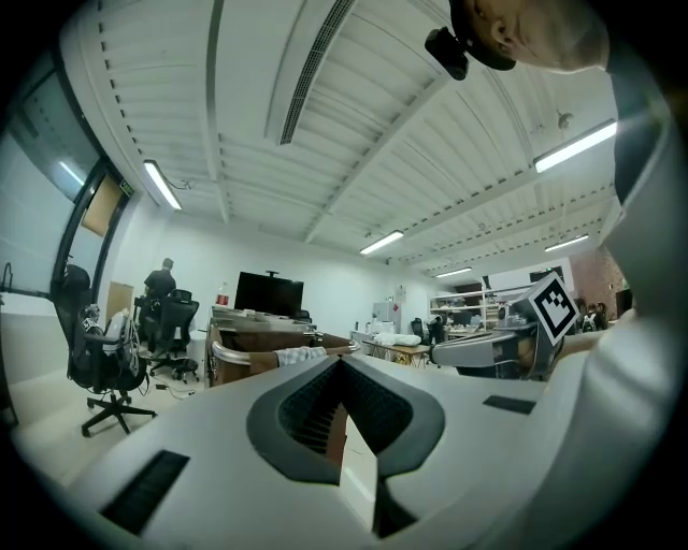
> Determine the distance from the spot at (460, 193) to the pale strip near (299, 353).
3.00 m
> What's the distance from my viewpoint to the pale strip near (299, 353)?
0.34 m
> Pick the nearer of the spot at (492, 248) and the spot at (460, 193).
the spot at (460, 193)
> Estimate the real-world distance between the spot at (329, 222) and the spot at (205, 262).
2.70 m
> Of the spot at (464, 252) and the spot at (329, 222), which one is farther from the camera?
the spot at (464, 252)
